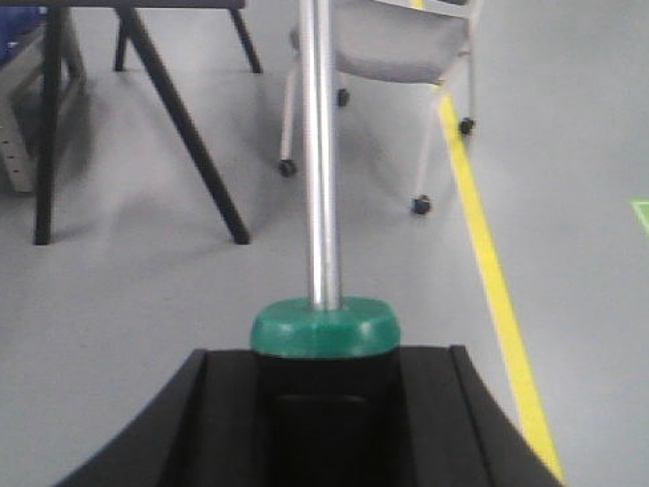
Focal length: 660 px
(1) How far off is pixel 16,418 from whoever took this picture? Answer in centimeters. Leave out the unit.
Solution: 138
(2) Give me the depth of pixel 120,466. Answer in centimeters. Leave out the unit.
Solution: 8
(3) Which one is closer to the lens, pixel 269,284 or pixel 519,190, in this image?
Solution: pixel 269,284
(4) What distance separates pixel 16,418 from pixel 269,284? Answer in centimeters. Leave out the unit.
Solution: 63
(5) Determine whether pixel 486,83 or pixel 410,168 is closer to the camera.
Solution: pixel 410,168
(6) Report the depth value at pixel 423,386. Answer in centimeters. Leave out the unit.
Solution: 10
